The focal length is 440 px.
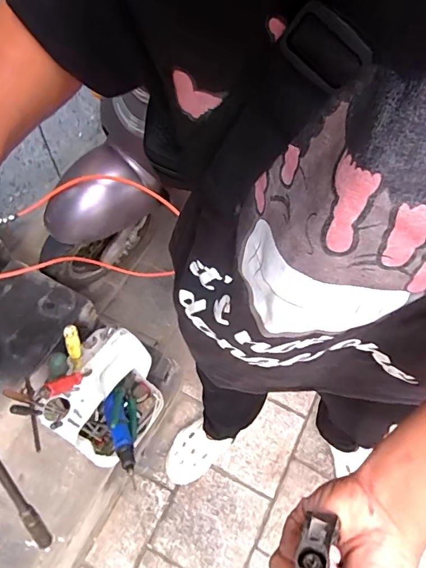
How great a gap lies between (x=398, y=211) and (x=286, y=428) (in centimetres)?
117.3

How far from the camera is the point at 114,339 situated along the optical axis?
874 mm

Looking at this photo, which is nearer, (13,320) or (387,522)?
(387,522)

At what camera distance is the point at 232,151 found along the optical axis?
271 millimetres

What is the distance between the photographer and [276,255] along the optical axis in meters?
0.288

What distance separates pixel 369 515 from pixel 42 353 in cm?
92.8

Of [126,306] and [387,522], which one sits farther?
[126,306]

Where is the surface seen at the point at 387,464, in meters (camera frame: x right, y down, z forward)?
(0.138, 0.142, 0.347)

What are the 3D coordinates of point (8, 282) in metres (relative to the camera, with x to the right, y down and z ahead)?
(-0.522, -0.005, 1.123)

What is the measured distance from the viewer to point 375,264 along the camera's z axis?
0.243 meters

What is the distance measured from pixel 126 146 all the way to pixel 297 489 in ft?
3.411

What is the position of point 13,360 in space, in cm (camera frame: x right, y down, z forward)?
(-48.2, 18.5, 106.2)

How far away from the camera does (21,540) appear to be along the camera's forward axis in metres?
0.974

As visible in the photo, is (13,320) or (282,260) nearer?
(282,260)

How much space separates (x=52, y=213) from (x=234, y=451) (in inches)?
32.15

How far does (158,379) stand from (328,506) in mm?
878

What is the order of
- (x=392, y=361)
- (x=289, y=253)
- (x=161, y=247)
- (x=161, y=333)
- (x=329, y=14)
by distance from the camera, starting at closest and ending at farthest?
1. (x=329, y=14)
2. (x=289, y=253)
3. (x=392, y=361)
4. (x=161, y=333)
5. (x=161, y=247)

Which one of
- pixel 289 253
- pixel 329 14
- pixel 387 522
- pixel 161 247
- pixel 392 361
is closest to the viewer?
pixel 329 14

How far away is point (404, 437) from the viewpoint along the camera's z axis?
0.350m

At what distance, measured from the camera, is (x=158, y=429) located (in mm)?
1288

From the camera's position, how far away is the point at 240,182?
0.285 meters

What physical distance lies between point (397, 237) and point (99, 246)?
115.1 centimetres

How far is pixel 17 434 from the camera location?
3.331ft
